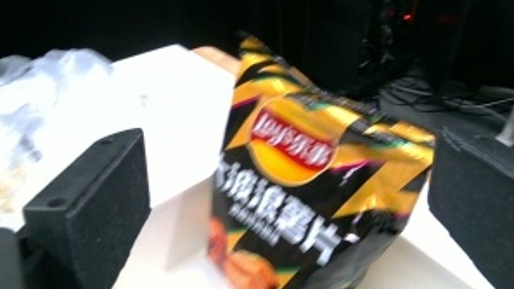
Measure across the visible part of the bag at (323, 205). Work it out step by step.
Actual size ≈ 12.3 cm
Edges: (221, 156), (393, 238)
Apparent size = √((393 - 221)² + (238 - 156)²) = 191 px
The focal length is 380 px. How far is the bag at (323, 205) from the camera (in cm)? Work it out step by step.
Distance = focal length × actual size / apparent size = 380 × 12.3 / 191 = 24.5 cm
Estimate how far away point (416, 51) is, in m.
2.052
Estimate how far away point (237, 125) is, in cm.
26.3
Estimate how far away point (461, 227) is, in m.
0.085
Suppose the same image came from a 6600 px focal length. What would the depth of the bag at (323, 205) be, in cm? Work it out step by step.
Distance = focal length × actual size / apparent size = 6600 × 12.3 / 191 = 425.0 cm
